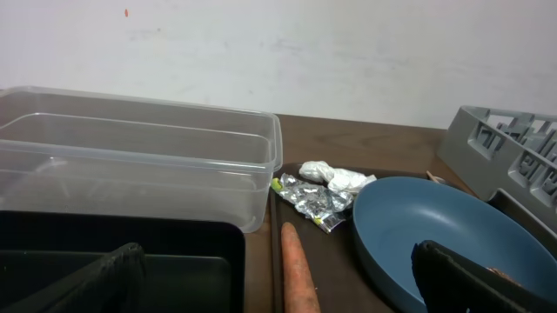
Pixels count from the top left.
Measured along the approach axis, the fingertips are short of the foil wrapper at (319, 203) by 21.8 centimeters.
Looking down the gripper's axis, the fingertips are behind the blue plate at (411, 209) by 22.7 centimeters.
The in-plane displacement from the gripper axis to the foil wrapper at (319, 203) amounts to 4.8 centimeters right and 13.3 centimeters down.
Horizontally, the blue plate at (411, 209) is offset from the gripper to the right.
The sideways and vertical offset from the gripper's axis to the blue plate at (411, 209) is 16.9 centimeters right and 15.0 centimeters down.
